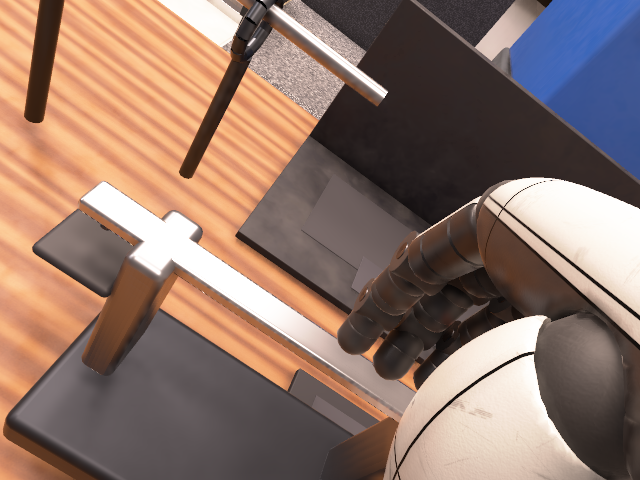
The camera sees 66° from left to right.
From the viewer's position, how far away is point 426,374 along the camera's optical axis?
0.257m

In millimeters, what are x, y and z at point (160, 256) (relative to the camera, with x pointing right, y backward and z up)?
(-86, -263, -9)

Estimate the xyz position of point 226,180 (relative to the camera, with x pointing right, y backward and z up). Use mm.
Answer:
(-133, -701, 85)

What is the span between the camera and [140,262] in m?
0.256

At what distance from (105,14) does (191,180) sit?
1.114 feet

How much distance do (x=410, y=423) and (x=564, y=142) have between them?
28.18 inches

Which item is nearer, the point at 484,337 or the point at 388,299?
the point at 484,337

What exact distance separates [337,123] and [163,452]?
586 mm

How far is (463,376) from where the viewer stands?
0.104 meters

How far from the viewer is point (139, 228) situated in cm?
26.7

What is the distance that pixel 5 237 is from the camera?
1.618 feet

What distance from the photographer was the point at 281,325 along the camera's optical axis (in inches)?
10.94

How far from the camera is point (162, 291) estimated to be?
11.22 inches

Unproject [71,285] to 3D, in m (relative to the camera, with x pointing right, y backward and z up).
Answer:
(-0.253, -0.499, -0.046)

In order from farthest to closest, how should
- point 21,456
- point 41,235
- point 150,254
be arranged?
point 41,235, point 21,456, point 150,254

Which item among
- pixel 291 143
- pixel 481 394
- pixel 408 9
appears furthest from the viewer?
pixel 291 143

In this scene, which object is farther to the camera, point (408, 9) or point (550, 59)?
point (550, 59)

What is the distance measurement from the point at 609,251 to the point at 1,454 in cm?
46.0

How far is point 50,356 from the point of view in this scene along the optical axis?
451 millimetres

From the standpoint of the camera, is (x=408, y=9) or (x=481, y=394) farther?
(x=408, y=9)

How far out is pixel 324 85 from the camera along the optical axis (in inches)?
55.98

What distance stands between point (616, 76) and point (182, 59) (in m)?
0.811

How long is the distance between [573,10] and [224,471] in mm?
1284
